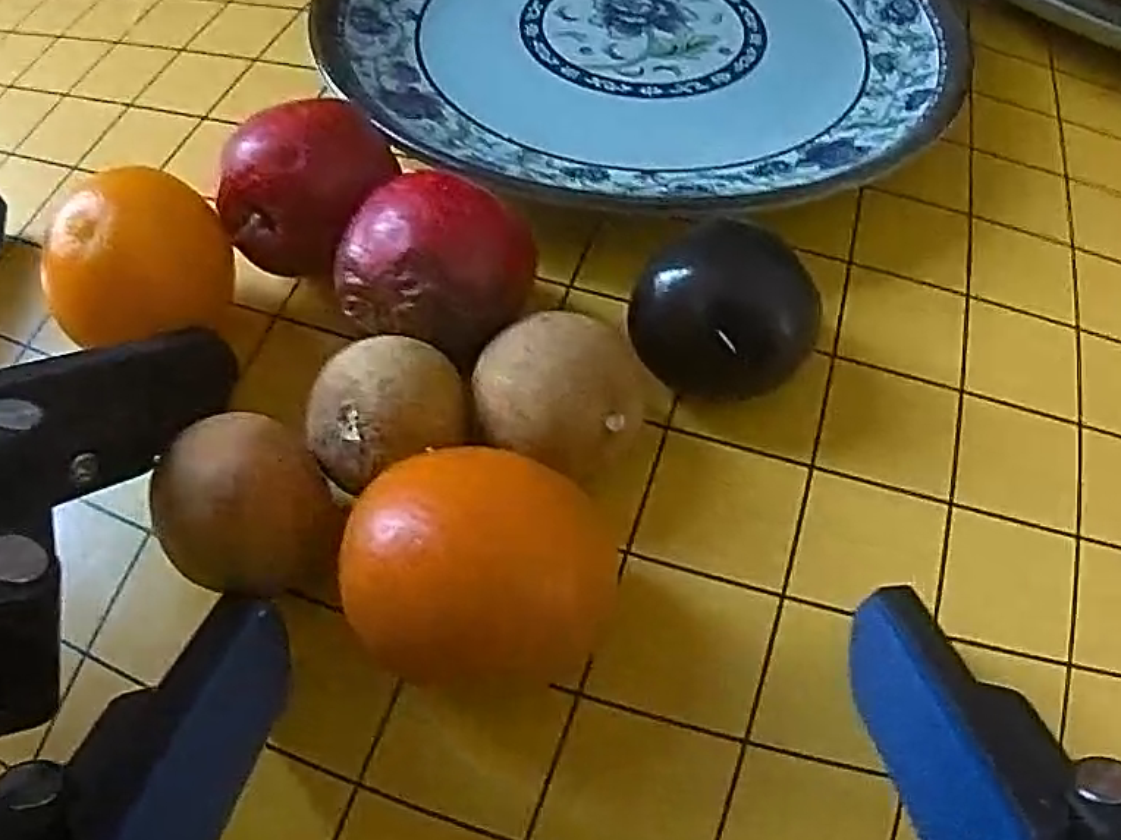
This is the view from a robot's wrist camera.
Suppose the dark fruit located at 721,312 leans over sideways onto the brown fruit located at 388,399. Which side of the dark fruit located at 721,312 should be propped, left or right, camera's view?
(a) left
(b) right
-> (a) left
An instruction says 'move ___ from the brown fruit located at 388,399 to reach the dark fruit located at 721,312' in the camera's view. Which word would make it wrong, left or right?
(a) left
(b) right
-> (a) left
